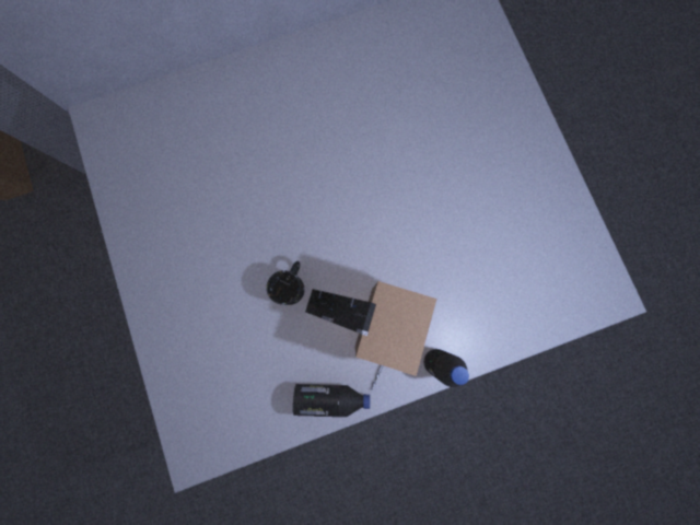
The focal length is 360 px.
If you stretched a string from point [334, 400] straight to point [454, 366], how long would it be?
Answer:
254 millimeters
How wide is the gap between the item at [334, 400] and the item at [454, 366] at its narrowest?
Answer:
133 millimeters
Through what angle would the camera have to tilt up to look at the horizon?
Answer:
82°
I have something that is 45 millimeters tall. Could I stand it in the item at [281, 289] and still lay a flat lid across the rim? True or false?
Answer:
true
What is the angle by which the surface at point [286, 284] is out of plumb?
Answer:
89°
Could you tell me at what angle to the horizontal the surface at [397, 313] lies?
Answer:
0°
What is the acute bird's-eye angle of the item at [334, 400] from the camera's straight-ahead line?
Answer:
87°
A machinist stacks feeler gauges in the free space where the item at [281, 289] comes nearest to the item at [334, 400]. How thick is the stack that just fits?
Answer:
168 millimeters
